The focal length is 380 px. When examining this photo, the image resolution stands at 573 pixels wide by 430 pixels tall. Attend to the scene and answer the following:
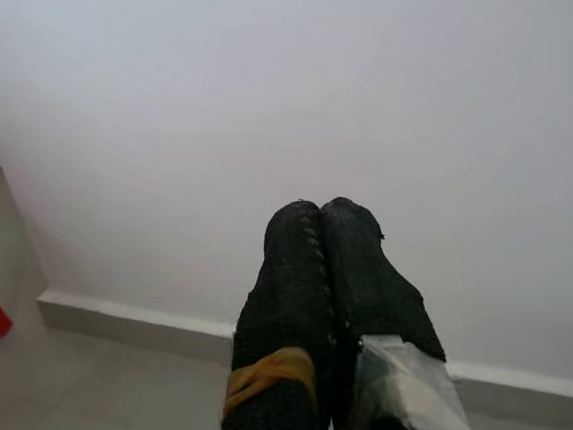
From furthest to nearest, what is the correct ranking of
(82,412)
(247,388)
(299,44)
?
(82,412)
(299,44)
(247,388)

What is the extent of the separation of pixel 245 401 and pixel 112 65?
53.7 cm

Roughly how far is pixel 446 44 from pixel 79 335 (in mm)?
855

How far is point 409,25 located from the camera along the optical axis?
1.264 ft

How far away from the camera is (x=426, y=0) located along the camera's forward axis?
0.371 m

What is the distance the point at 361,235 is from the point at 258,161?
441 millimetres

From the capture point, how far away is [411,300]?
65 mm

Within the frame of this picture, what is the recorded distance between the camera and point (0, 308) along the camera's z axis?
80.8cm

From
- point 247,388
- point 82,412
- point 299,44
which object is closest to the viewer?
point 247,388

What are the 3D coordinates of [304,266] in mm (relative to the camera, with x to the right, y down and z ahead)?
(3, 9, 69)

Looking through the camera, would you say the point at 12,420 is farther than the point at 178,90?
Yes

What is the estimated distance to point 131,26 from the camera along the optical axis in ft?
1.518

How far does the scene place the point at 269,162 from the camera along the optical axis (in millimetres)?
504

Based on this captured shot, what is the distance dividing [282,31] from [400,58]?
0.131 meters

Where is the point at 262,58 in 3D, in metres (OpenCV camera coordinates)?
(-0.027, -0.180, 0.438)

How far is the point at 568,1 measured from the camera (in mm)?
347

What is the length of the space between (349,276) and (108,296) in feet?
2.782

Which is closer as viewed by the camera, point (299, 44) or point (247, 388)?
point (247, 388)

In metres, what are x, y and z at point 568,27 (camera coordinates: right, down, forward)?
(0.261, -0.173, 0.357)

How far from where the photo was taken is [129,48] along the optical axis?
1.568ft

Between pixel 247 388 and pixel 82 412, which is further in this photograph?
pixel 82 412

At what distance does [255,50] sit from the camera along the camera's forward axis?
1.431 feet

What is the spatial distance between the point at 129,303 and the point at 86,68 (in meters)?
0.480
